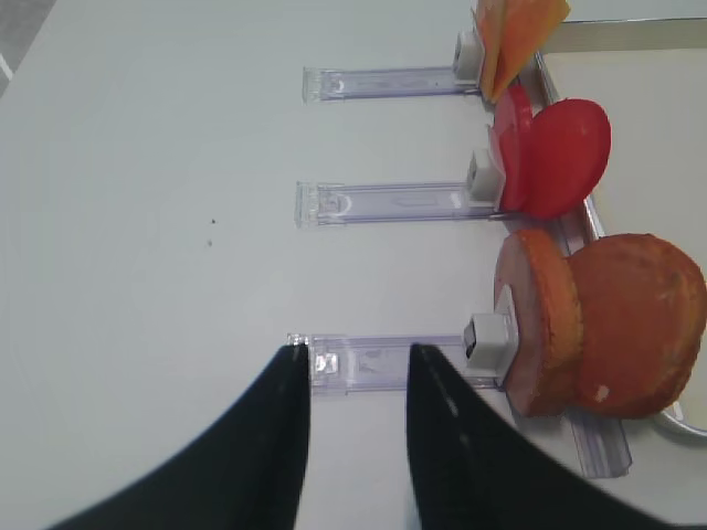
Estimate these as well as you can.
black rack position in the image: not found
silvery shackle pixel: not in frame
